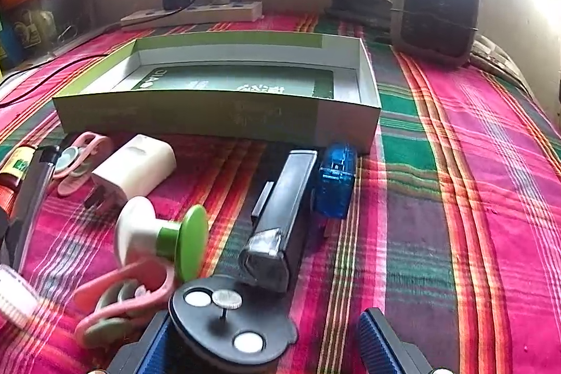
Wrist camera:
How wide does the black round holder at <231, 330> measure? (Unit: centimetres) 4.3 centimetres
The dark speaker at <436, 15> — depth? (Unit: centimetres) 29.3 centimetres
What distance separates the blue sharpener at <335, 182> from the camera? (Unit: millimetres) 130 millimetres
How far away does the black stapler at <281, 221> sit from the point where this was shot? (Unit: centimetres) 12.4 centimetres
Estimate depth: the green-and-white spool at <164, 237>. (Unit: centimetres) 12.2 centimetres
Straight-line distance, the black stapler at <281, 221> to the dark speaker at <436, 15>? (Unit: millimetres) 381 millimetres
